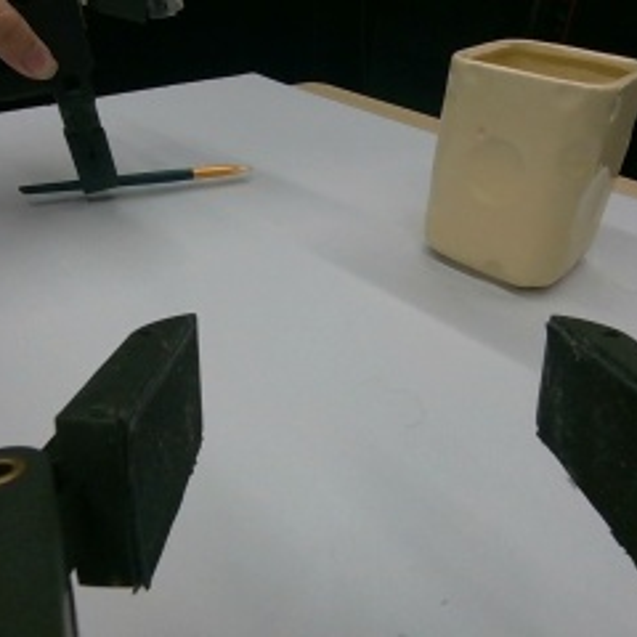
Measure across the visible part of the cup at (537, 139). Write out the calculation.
Actual span: about 13.3 cm
Edge pixels: (510, 282), (555, 47)
Apparent span = sqrt((555 - 510)^2 + (282 - 47)^2) = 239 px
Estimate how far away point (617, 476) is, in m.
0.078
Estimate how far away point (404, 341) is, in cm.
27.3
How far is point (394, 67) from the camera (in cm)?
163.1
